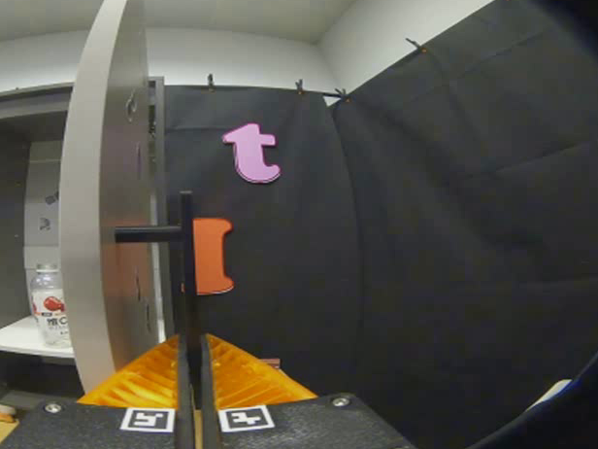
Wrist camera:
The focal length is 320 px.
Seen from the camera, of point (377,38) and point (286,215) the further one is point (377,38).
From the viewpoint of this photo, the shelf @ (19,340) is 0.379 meters away.
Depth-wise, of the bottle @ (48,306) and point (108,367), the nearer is point (108,367).
